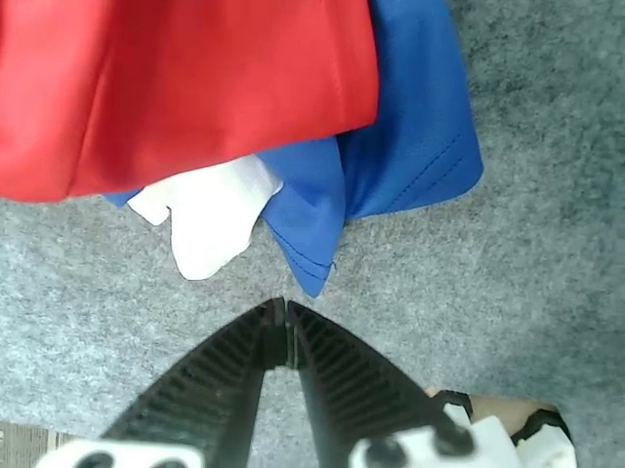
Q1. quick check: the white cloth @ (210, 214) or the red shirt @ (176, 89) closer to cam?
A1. That's the red shirt.

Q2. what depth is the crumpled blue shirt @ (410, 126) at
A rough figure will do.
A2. Estimated at 16 centimeters.

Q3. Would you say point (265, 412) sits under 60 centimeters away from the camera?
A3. yes

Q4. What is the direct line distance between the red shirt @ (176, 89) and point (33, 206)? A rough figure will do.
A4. It comes to 15 centimeters.

